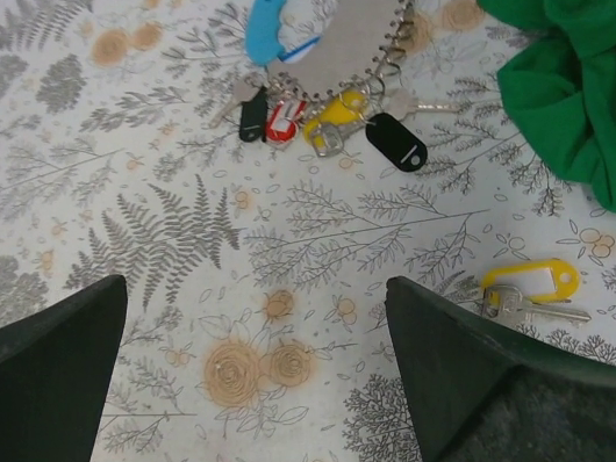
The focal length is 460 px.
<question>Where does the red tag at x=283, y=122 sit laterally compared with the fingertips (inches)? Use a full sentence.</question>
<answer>Centering the tool tip on the red tag at x=283, y=122 calls for a sideways translation of 0.7 in right.</answer>
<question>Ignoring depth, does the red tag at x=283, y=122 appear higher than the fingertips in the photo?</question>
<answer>Yep.</answer>
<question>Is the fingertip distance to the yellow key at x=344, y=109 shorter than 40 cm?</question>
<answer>Yep.</answer>
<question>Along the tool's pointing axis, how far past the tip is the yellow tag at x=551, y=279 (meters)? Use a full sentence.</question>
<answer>In the pointing direction, the distance still to close between the jaws and the yellow tag at x=551, y=279 is 0.059 m.</answer>
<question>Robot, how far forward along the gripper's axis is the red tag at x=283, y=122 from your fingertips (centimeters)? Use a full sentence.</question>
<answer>Along where the gripper points, the separation between its tips and the red tag at x=283, y=122 is 19.1 cm.</answer>
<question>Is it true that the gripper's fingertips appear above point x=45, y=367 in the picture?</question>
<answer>Yep.</answer>
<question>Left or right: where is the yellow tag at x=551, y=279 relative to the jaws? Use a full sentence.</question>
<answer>With the gripper as reference, the yellow tag at x=551, y=279 sits to the right.</answer>
